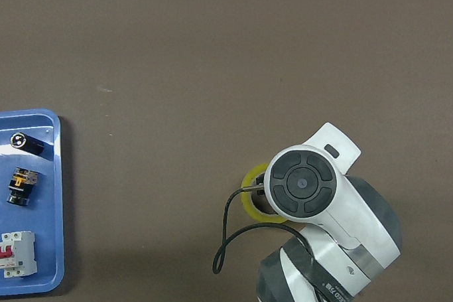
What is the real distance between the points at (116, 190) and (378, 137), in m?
0.504
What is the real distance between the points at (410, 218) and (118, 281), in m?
0.554
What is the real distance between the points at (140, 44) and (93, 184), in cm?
28.4
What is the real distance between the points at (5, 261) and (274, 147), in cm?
50.5
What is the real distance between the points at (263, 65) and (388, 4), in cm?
27.4
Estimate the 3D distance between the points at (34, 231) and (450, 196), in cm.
77.4
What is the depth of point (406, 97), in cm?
87.5
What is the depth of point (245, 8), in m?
0.890
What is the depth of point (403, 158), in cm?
85.6
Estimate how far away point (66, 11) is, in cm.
88.9
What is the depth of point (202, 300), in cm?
83.5
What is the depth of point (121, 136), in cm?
87.1
